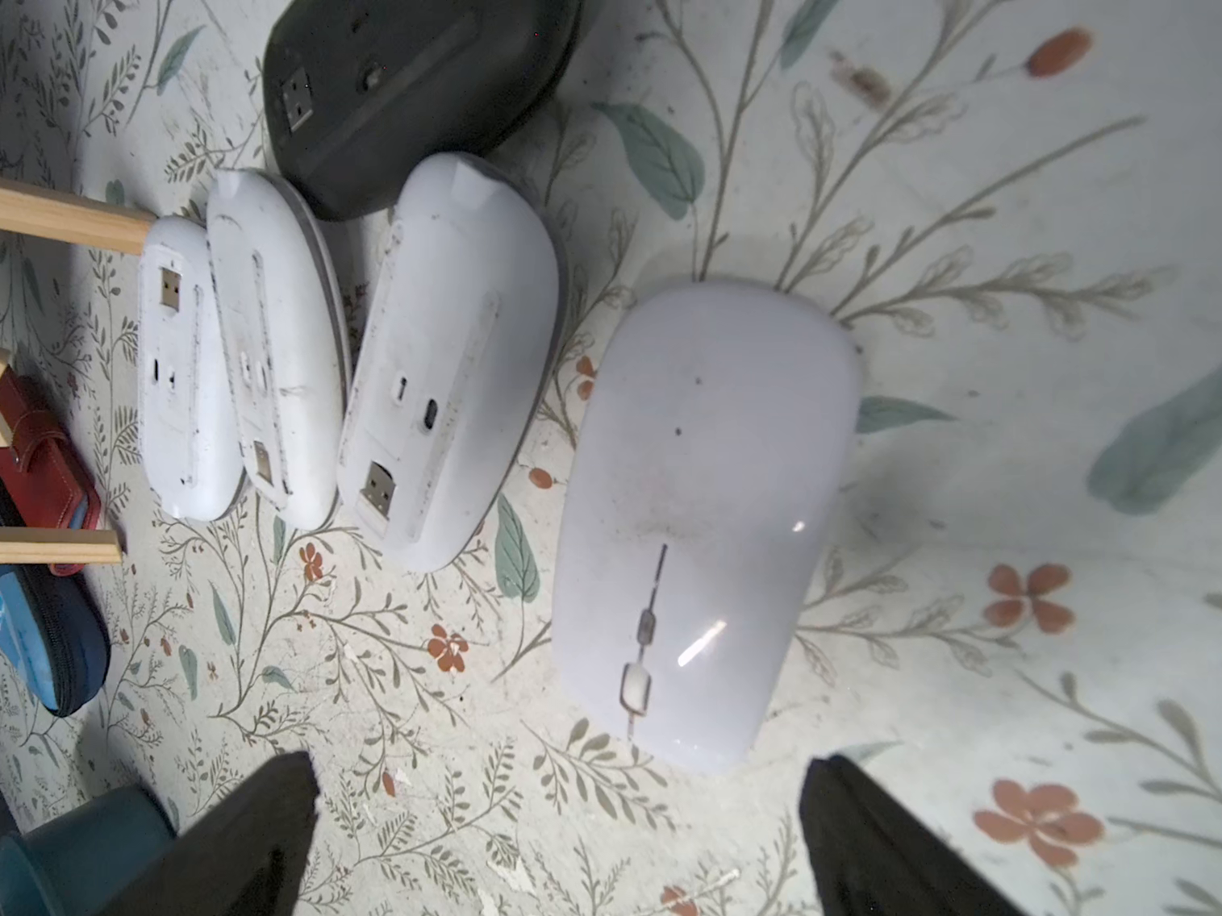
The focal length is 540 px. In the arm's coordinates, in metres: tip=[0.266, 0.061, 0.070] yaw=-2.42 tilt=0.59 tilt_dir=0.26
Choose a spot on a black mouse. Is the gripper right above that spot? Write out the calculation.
Black mouse: pixel (398, 92)
Going straight down, the gripper lands at: (652, 674)
Error right in the picture ≈ -0.065 m
Error up in the picture ≈ 0.124 m
Picture right, in the arm's axes = (cos(yaw), sin(yaw)) = (cos(-2.42), sin(-2.42)) = (-0.751, -0.661)
Picture up, in the arm's axes = (-sin(yaw), cos(yaw)) = (0.661, -0.751)
Move = error right × picture right + error up × picture up = -0.065 × (-0.751, -0.661) + 0.124 × (0.661, -0.751) = (0.131, -0.050) m
Goal = tip + move = (0.266, 0.061) + (0.131, -0.050) = (0.397, 0.011) m
Length of the move = √(0.131² + (-0.050)²) = 0.140 m
Lined up (within 0.02 m)? 0.140 ≥ 0.02, so no
